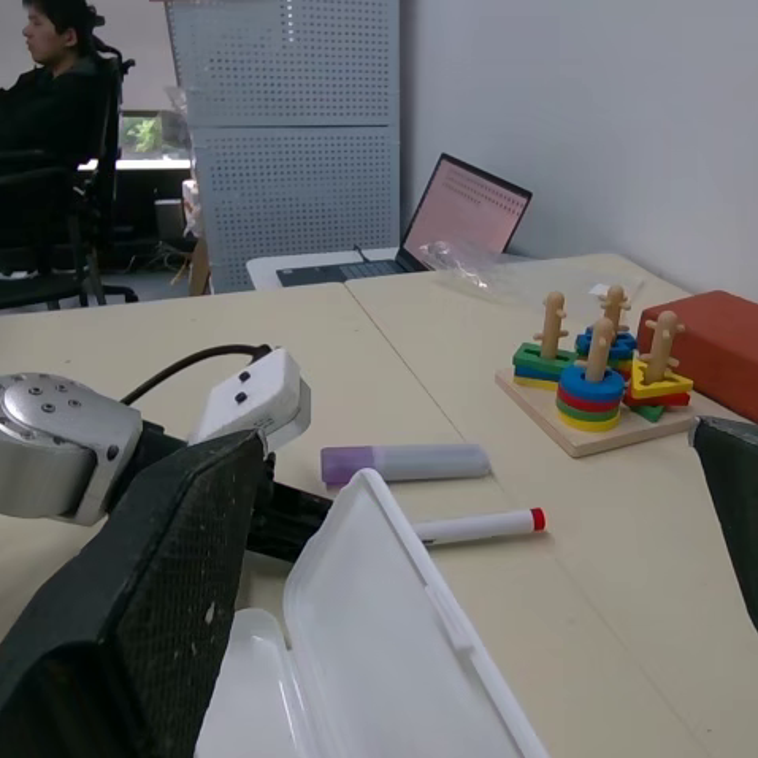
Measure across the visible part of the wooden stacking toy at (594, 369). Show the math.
Real size ≈ 8.5 cm
Edge pixels: (584, 430), (603, 318)
Size in pixels = √((603 − 584)² + (430 − 318)²) = 114 px
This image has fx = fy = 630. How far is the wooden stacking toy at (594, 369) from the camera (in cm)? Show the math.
Distance from the camera = focal length × real size ÷ size in pixels = 630 × 8.5 ÷ 114 = 47.0 cm
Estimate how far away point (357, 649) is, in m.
0.26
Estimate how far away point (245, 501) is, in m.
0.09
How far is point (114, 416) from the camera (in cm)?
29.9
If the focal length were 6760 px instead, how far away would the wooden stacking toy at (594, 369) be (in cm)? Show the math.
Distance from the camera = focal length × real size ÷ size in pixels = 6760 × 8.5 ÷ 114 = 504.0 cm
